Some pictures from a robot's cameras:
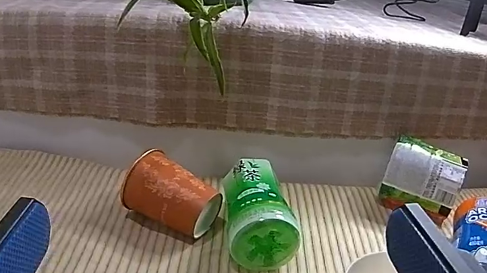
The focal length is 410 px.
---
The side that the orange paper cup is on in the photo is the left.
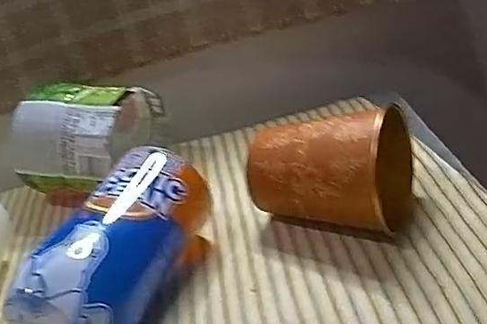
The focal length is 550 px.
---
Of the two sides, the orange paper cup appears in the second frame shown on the right.
